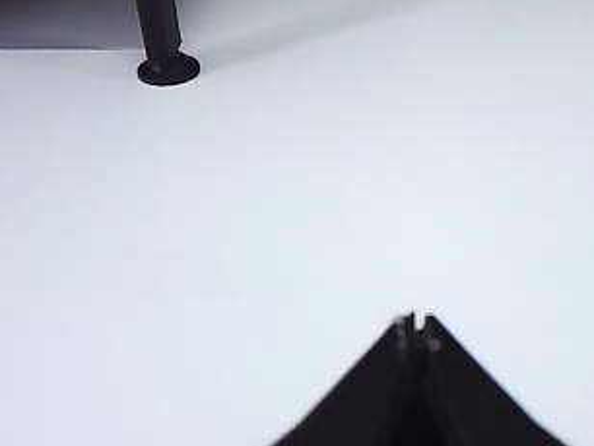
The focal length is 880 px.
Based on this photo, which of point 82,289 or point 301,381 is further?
point 82,289

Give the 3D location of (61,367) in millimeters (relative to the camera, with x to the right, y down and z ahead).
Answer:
(-70, 43, 283)

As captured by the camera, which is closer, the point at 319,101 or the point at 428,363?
the point at 428,363

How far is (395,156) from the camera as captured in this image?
14.26 inches

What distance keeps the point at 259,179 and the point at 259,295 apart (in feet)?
0.226

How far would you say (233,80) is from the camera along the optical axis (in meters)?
0.421

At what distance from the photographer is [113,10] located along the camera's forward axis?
0.491 meters

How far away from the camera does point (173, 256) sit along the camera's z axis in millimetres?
321

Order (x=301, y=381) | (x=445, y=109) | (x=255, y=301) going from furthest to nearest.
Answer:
1. (x=445, y=109)
2. (x=255, y=301)
3. (x=301, y=381)

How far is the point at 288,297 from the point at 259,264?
21 mm

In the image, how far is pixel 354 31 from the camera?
0.456 m

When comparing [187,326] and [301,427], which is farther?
[187,326]

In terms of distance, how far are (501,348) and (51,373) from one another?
0.137 meters

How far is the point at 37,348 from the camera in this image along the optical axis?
0.955 ft

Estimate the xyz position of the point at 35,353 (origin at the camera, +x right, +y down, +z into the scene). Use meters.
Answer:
(-0.079, 0.040, 0.289)

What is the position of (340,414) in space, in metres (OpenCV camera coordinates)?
(0.005, 0.021, 0.099)

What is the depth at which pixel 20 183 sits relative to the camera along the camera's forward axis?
0.365 m

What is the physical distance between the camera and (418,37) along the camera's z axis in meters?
0.446

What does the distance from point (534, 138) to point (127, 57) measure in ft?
0.678

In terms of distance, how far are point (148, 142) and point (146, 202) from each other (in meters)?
0.044

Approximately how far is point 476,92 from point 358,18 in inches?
3.93

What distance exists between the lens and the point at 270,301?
0.298m

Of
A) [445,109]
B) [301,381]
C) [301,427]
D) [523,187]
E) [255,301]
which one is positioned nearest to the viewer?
[301,427]
